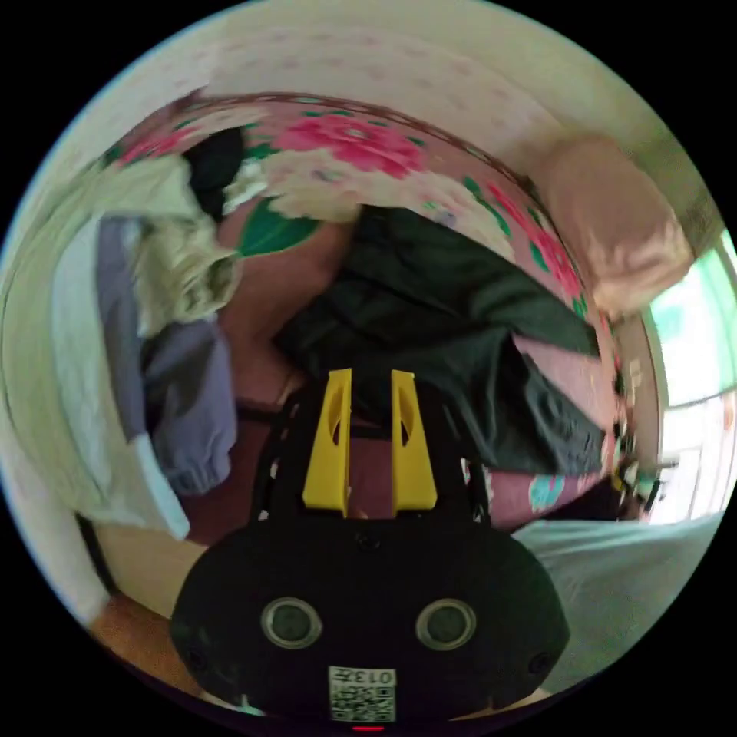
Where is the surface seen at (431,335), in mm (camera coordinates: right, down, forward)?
(101, -66, 351)

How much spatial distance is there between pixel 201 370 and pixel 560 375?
0.81 meters

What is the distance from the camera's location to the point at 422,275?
1.243ft

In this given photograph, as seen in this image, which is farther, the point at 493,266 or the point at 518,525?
the point at 493,266

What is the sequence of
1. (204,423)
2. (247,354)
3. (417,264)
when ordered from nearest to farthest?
(204,423) < (247,354) < (417,264)

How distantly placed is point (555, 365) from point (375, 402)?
568mm

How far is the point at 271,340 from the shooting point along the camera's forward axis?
28.6 centimetres

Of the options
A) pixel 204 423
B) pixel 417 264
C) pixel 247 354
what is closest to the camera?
pixel 204 423

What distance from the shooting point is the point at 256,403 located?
0.863 ft

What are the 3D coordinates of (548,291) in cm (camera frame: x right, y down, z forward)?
(63.5, -29.9, 58.0)

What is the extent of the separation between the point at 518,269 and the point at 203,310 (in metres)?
0.78

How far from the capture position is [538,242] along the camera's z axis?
70.7cm

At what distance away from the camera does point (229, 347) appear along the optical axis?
0.27m

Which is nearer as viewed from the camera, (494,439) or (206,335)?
(206,335)

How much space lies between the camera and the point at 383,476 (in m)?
0.29

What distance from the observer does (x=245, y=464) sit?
9.51 inches

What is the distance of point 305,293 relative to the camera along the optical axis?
0.32 metres

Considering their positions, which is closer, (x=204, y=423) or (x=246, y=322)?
(x=204, y=423)

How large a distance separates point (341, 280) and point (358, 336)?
0.11 m

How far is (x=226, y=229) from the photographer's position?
11.76 inches

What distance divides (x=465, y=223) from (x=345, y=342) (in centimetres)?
56.6

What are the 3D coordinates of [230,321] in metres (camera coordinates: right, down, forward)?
(-0.206, -0.079, 0.272)

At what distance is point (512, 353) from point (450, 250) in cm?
26.8
